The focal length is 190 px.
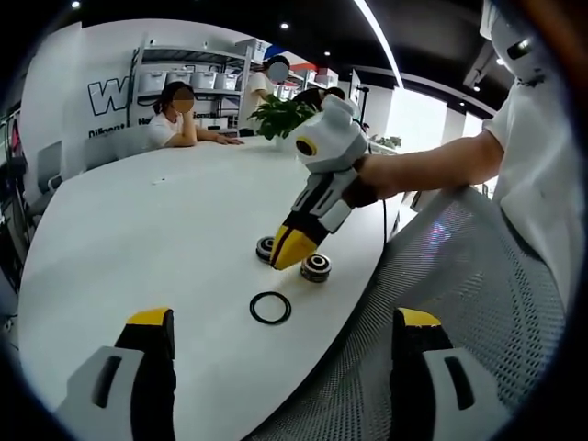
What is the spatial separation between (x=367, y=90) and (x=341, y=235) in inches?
86.27

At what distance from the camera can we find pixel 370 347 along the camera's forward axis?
0.540 feet

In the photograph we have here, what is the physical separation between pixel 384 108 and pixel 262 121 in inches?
209.22

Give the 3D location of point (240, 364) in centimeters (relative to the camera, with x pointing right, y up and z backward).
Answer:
(-4.7, -13.1, -14.3)

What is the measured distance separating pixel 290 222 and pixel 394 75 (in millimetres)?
5700

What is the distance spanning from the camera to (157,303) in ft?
0.578

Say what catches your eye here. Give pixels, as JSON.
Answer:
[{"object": "black rubber ring", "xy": [271, 308]}]

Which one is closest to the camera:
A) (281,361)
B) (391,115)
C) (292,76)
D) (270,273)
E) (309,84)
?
(281,361)

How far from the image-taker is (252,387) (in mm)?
124

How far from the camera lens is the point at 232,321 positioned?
0.183m

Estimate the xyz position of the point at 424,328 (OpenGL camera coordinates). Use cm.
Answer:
(6.9, -5.4, -7.2)

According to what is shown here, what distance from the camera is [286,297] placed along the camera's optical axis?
0.731ft

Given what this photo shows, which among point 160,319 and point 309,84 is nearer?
point 160,319

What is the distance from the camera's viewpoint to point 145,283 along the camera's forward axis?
19.4cm

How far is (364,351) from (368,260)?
0.544 feet

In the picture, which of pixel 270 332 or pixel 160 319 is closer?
pixel 160 319

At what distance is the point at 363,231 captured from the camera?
1.242 feet

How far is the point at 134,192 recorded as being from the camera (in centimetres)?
40.3
